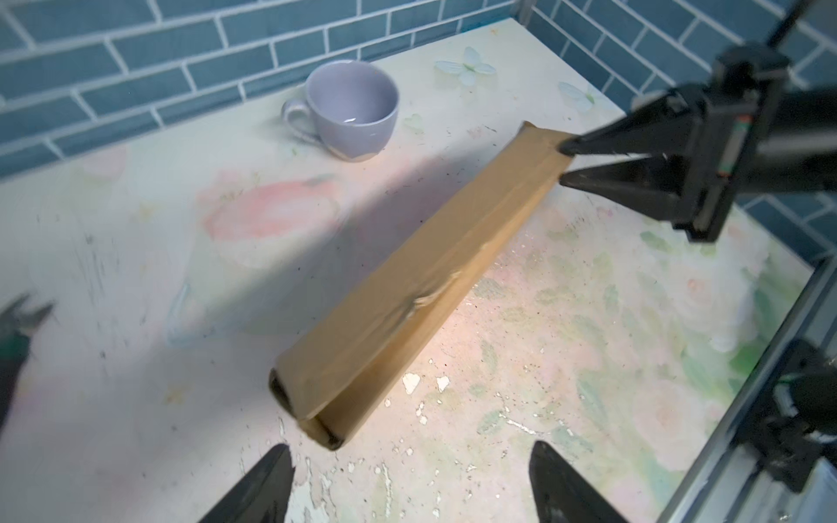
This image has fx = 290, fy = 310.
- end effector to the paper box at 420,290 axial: 3.1 in
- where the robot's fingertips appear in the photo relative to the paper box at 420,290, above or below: below
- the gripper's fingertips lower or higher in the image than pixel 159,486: higher
